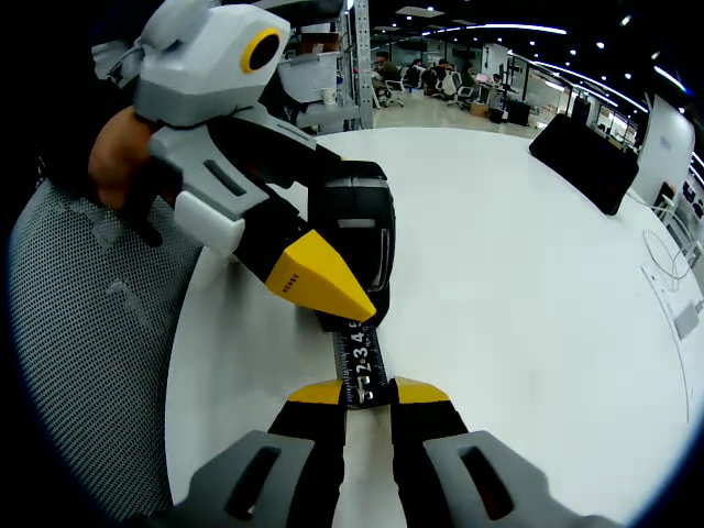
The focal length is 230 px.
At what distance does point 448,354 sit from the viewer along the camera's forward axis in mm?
131

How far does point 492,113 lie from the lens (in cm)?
303.5

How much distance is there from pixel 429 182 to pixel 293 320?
0.725 ft

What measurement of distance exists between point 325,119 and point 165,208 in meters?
0.80

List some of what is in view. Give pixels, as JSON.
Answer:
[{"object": "mesh chair", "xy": [94, 364]}]

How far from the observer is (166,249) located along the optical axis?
18.3cm

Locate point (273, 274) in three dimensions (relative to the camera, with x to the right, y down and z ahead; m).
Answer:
(-0.036, 0.002, 0.093)

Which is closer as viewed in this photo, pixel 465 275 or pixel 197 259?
pixel 465 275

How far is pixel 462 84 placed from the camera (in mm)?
3239

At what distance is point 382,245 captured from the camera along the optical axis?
4.30 inches

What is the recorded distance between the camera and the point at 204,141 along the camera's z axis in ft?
0.28

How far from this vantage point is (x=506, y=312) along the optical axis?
145mm

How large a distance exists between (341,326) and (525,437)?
0.456ft

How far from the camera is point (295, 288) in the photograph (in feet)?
0.31

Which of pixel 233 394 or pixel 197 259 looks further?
pixel 197 259

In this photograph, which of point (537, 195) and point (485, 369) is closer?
point (485, 369)

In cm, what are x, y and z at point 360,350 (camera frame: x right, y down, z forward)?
(0.0, 4.4, 12.4)

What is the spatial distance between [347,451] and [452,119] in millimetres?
4085
